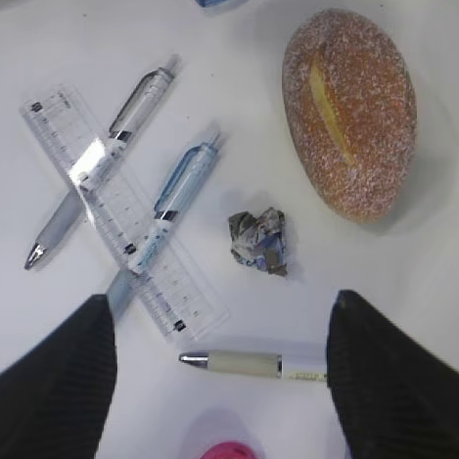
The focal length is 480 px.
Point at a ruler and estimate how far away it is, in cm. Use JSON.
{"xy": [57, 115], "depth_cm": 28.6}
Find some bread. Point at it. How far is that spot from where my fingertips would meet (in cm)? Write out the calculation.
Where the fingertips would meet: at (218, 306), depth ~ 12.1 cm
Bread: at (350, 106), depth ~ 22.9 cm
Forward = object depth - fingertip depth = 22.9 - 12.1 = 10.8 cm
Right of the fingertips ~ 6.2 cm
Down from the fingertips ~ -7.3 cm
Distance = sqrt(forward**2 + right**2 + down**2) = sqrt(10.8**2 + 6.2**2 + (-7.3)**2) = 14.4 cm
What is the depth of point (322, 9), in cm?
29.9
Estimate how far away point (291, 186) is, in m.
0.28
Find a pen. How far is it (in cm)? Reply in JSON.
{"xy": [150, 89], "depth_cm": 28.5}
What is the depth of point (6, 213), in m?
0.28
